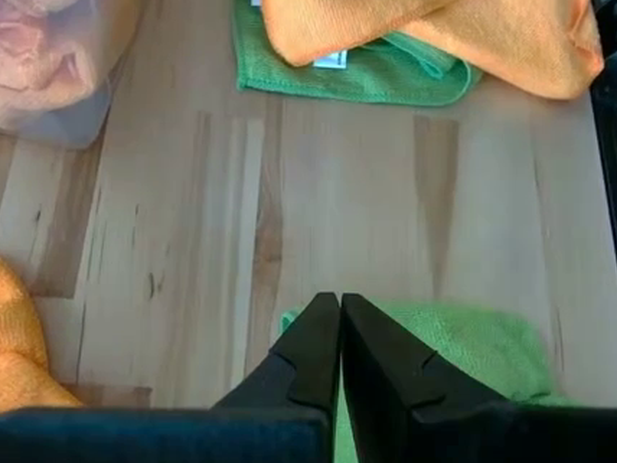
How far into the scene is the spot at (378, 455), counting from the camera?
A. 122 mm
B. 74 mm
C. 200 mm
B
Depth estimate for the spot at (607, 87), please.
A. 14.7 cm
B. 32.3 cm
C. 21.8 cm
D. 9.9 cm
B
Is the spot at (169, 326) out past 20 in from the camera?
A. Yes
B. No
B
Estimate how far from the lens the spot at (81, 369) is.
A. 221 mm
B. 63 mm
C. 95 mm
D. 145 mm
A
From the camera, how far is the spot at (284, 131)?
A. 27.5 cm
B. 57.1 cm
A
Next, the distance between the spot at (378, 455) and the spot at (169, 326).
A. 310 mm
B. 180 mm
B
